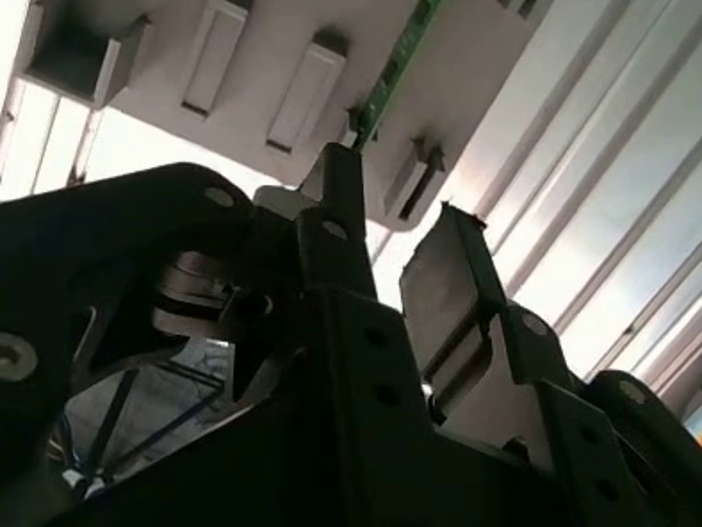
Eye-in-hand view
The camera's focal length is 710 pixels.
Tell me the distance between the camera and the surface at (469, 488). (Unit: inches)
3 in.
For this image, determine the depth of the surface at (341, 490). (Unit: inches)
3 in.
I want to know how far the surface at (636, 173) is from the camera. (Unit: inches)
14 in.
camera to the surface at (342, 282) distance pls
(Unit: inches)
4 in.
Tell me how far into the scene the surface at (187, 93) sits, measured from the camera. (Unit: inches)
13 in.
